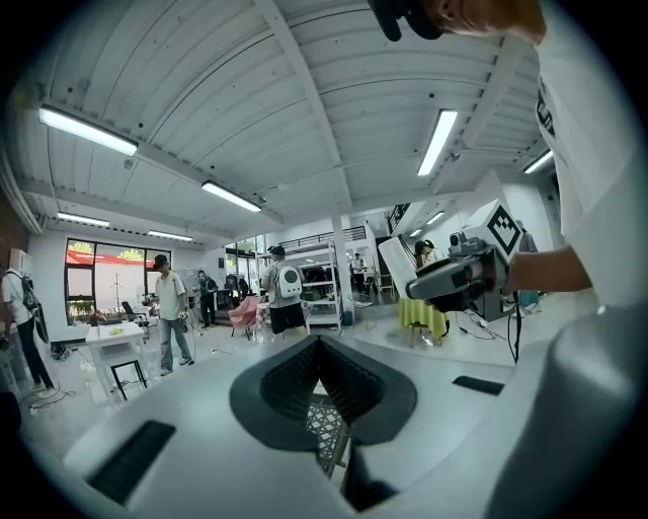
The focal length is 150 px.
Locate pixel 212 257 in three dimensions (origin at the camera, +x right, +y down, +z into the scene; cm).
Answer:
(-398.2, -3.1, 491.0)

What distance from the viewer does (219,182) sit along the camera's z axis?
2097 mm

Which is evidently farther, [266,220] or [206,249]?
[206,249]

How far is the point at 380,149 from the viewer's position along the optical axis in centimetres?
188.3

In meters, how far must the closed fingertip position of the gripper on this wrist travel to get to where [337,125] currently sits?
2.13

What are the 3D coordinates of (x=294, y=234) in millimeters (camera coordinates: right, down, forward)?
(-1050, -949, 5889)

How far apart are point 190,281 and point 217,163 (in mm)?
4232

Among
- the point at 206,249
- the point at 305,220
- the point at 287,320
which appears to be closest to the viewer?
the point at 287,320

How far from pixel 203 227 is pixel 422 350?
207.51 inches

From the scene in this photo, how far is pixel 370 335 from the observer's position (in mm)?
2455

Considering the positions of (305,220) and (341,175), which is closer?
(341,175)

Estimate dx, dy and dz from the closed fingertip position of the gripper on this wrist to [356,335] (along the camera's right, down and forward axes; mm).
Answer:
(646, 1332, 2453)

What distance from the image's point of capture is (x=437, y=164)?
216.2 cm

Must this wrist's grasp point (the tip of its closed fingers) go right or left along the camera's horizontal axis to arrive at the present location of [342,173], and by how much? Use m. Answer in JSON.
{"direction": "right", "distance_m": 0.334}

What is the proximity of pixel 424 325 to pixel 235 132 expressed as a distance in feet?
10.73

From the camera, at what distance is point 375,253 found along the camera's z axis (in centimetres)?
490.1

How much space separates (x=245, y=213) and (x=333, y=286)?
266.3 cm

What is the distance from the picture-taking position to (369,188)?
298.9 cm

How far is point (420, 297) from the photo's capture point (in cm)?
17.2

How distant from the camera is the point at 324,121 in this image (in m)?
1.23

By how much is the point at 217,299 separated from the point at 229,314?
285.6cm

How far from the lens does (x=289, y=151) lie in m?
1.79

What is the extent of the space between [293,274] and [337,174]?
1.85 meters

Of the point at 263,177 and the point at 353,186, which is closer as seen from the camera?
the point at 263,177

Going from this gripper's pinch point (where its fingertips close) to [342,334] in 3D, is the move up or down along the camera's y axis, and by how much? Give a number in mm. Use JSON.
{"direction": "down", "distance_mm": 1370}

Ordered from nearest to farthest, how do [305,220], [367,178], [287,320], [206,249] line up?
[287,320]
[367,178]
[305,220]
[206,249]

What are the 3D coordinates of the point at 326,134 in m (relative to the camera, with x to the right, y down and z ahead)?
(0.063, -1.381, 1.415)
